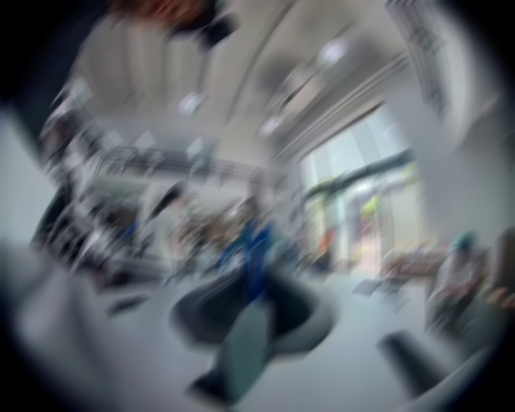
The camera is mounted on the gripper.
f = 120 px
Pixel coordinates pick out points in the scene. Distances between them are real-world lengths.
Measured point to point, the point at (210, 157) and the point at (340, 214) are 23 ft apart.
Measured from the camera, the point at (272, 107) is 14 ft away.
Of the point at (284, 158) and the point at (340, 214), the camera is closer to the point at (340, 214).
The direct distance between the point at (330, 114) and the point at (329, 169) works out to 6 ft.
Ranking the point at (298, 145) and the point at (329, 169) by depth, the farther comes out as the point at (298, 145).
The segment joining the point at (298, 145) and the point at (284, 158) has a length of 3 ft.
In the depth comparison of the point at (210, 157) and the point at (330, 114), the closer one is the point at (330, 114).
